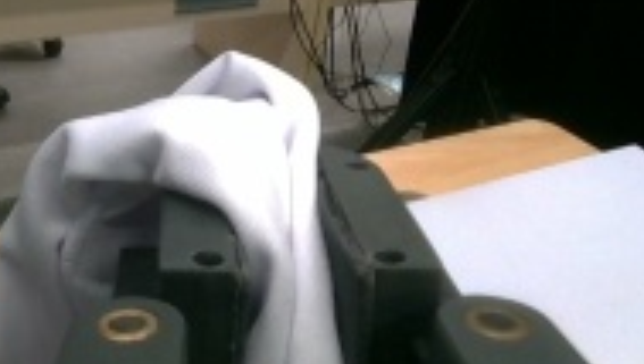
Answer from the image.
Question: what is distance of the point at column 83, row 195 to the camera
1. 22 mm
2. 38 mm
3. 63 mm
4. 107 mm
Answer: 4

Question: For this image, determine the depth of the point at column 69, row 52.
1. 3267 mm
2. 1362 mm
3. 879 mm
4. 2109 mm
Answer: 4

Question: From the camera's point of view, is the point at column 420, row 314 more than 100 mm away?
1. Yes
2. No
Answer: 2

